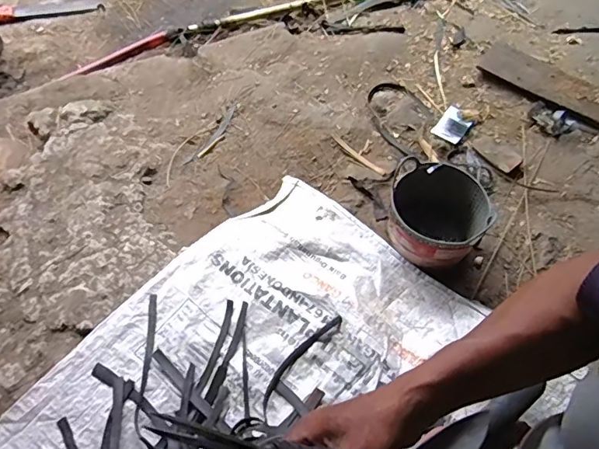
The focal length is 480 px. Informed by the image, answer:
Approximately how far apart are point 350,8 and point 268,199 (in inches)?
23.14

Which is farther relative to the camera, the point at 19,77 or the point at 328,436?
the point at 19,77

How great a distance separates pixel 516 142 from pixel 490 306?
0.337 metres

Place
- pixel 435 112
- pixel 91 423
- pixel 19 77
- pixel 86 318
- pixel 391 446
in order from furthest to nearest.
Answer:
pixel 19 77 → pixel 435 112 → pixel 86 318 → pixel 91 423 → pixel 391 446

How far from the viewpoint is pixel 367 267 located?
0.743 meters

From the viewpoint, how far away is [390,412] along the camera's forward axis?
387mm

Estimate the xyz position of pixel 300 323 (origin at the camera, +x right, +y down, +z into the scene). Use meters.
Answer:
(0.002, 0.142, 0.686)

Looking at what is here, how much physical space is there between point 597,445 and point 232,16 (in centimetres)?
111.5

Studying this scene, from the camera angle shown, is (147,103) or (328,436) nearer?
(328,436)

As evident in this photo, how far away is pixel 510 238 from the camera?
2.582ft

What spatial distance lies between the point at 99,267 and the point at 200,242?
0.492 feet

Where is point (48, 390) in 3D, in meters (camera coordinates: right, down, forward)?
(-0.330, 0.219, 0.659)

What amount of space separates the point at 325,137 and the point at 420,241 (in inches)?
11.80

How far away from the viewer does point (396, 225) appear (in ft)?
2.331

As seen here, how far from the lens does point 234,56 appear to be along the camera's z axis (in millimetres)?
1018

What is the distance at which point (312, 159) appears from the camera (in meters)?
0.879

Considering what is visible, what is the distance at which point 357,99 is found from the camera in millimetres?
949

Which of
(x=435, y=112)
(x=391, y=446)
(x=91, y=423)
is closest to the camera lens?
(x=391, y=446)

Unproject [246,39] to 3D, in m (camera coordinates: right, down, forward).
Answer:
(-0.112, -0.398, 1.041)

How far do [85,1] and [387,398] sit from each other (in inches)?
48.96

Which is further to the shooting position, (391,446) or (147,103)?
(147,103)

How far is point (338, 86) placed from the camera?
96.7cm

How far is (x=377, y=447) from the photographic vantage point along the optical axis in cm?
37.6
